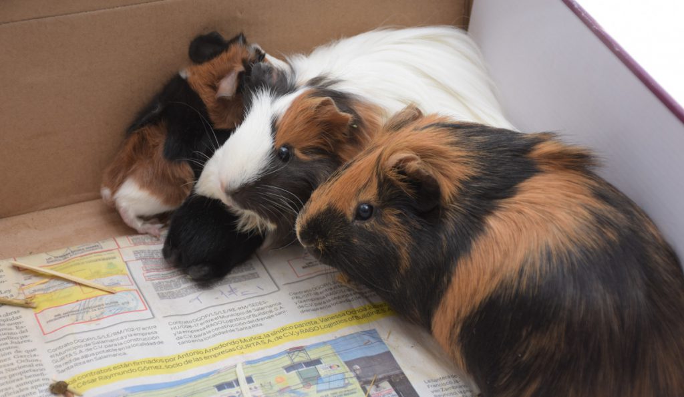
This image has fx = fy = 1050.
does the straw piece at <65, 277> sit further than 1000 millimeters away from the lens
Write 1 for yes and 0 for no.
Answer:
0
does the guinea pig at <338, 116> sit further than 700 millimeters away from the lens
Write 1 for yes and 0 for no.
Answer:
0
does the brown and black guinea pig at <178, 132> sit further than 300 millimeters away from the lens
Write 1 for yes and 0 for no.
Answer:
1
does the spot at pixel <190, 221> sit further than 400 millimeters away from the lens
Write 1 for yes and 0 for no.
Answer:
1
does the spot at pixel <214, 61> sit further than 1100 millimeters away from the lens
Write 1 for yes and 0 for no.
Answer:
0
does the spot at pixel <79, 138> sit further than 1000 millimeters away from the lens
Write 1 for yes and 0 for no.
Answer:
0
